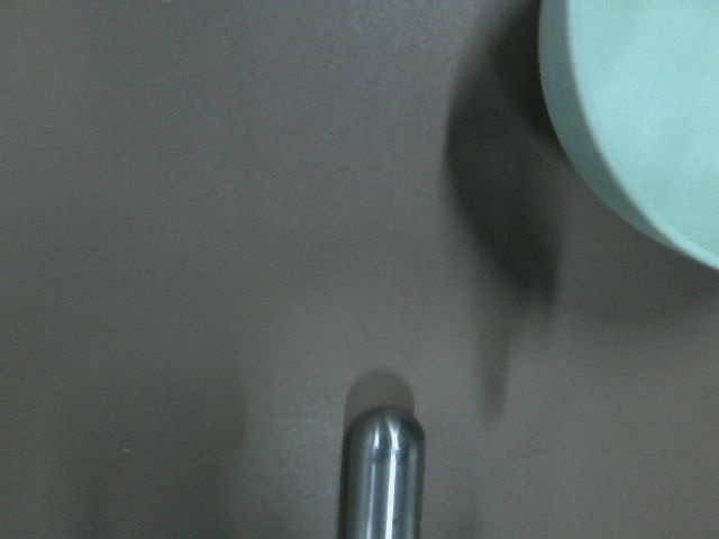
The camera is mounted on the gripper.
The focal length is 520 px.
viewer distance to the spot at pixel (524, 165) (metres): 0.177
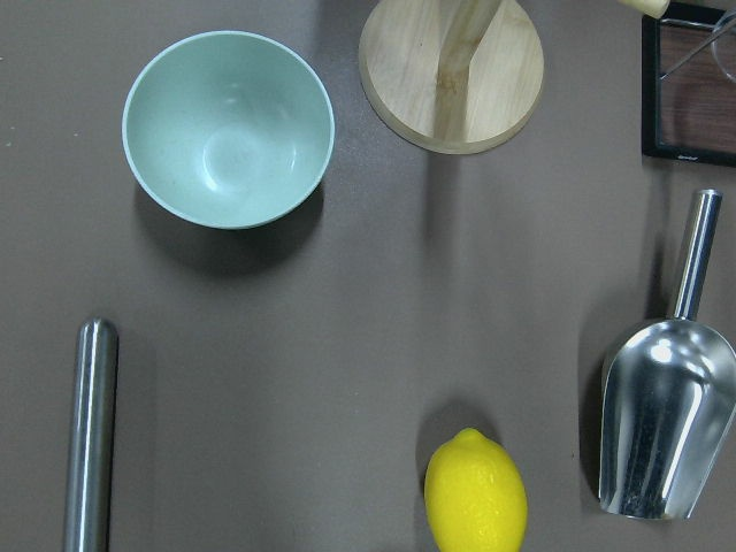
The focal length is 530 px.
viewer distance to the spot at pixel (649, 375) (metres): 0.371
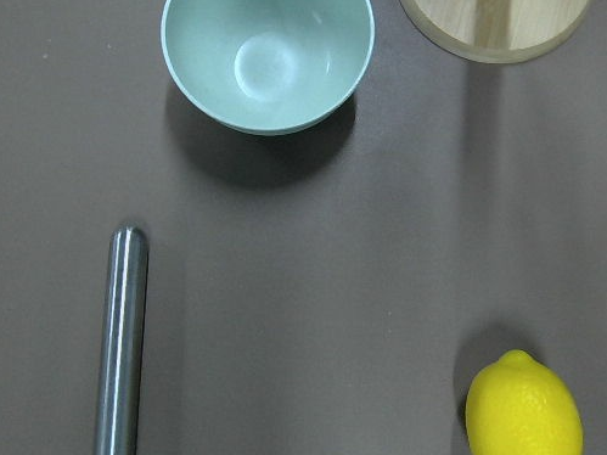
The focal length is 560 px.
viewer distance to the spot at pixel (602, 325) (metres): 0.380
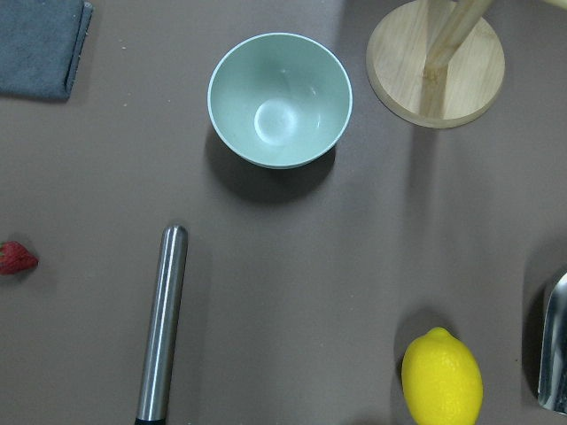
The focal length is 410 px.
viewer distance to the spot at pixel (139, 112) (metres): 0.434
